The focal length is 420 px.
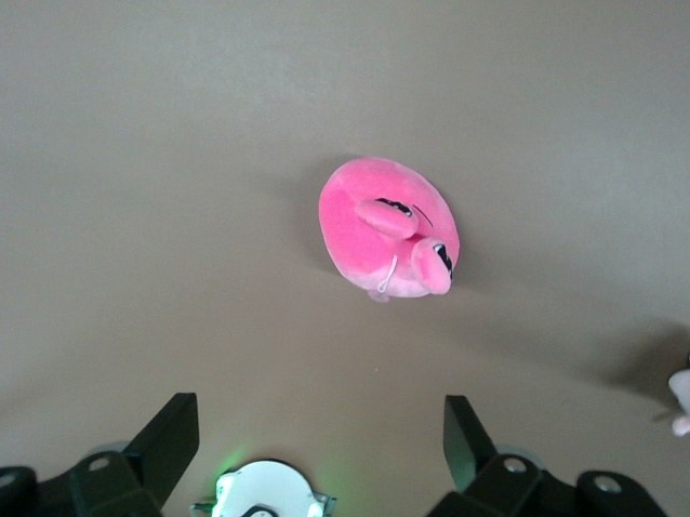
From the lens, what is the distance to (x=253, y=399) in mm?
648

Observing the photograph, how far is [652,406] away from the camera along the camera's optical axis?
1.909ft

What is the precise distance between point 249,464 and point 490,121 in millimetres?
614

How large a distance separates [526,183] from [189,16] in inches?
18.45

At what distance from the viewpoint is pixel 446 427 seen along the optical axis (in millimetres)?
148

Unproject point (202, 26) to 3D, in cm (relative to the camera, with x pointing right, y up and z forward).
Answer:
(-17.7, 28.9, 52.1)

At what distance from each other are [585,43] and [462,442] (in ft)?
1.73

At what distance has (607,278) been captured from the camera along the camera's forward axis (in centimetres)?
54.5

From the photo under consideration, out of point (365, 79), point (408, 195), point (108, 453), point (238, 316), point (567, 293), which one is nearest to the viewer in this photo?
point (108, 453)

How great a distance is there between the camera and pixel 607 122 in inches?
19.63

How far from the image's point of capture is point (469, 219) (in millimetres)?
545

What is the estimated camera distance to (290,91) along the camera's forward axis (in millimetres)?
529

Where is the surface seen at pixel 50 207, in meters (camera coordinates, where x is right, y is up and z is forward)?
(-0.426, 0.074, 0.605)

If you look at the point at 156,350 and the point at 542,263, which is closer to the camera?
the point at 542,263

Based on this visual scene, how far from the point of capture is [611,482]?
96 millimetres

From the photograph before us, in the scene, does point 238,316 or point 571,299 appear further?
point 238,316

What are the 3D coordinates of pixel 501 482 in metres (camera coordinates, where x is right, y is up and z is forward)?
(0.037, -0.054, 0.099)

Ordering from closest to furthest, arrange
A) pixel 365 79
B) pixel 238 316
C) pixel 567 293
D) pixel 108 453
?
pixel 108 453 < pixel 365 79 < pixel 567 293 < pixel 238 316

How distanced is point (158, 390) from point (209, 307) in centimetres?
17.5

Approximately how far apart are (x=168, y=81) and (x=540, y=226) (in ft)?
1.69

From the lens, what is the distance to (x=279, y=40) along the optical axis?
0.52 meters

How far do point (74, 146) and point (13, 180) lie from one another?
112 millimetres
